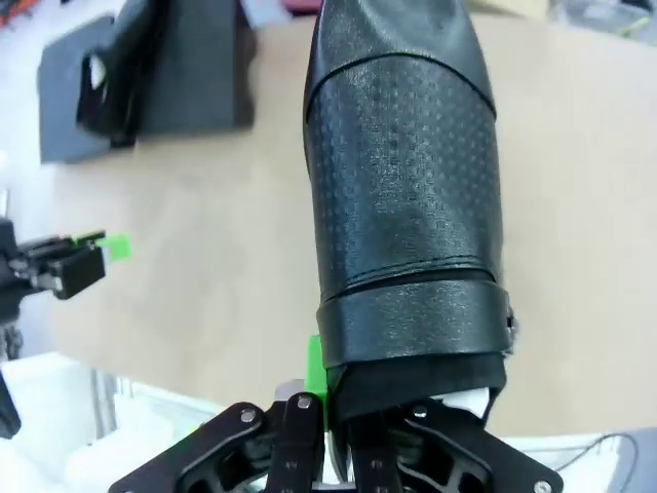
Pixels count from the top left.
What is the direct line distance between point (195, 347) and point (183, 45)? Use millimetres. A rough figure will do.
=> 443 mm or so.
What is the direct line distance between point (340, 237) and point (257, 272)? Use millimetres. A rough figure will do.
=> 407 mm or so.
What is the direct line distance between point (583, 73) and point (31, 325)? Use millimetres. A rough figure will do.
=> 2761 mm or so.
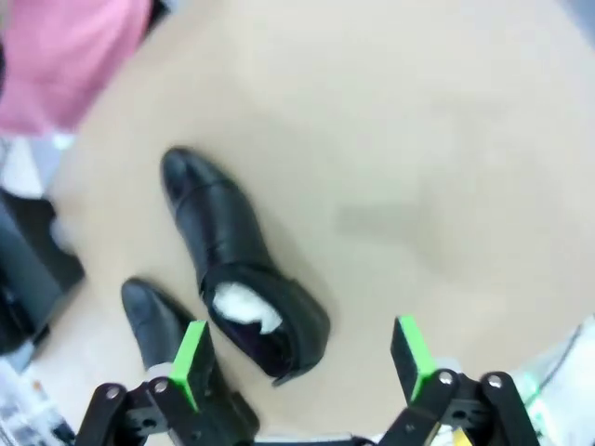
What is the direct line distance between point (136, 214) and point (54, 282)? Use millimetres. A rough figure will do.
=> 181 mm or so.
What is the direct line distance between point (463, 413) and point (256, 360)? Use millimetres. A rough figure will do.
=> 240 mm or so.
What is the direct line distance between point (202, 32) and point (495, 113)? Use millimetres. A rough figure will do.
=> 341 mm or so.
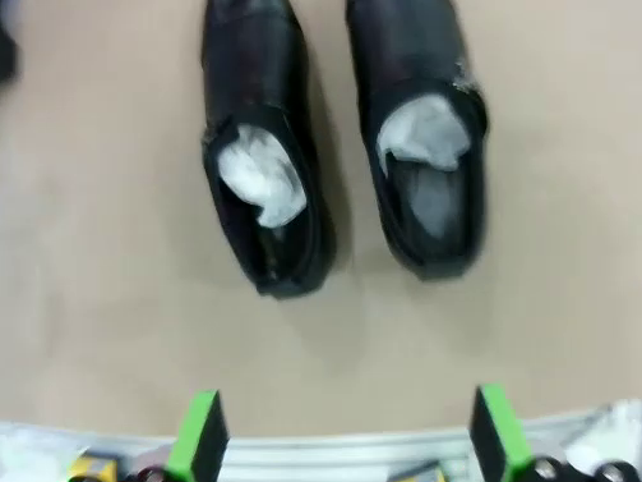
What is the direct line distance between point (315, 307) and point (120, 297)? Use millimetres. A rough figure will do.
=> 193 mm or so.
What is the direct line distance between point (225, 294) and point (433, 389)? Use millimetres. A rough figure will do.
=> 199 mm or so.
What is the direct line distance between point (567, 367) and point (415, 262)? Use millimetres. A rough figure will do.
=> 194 mm or so.
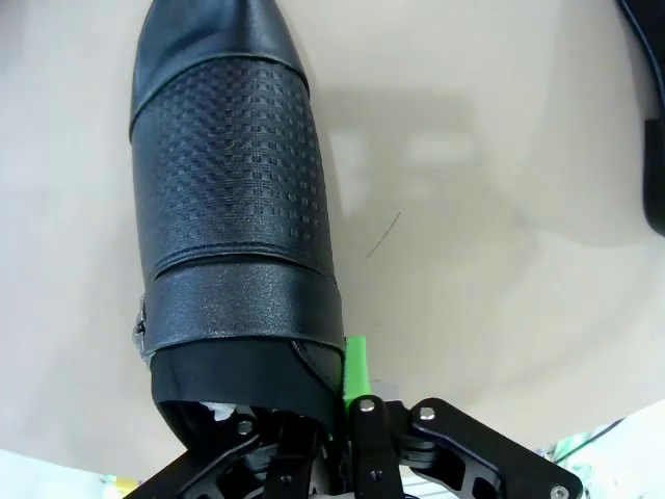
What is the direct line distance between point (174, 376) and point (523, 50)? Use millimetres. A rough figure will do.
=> 211 mm or so.
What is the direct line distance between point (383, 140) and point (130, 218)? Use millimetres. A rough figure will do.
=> 140 mm or so.
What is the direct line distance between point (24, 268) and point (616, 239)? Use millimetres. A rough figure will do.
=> 386 mm or so.
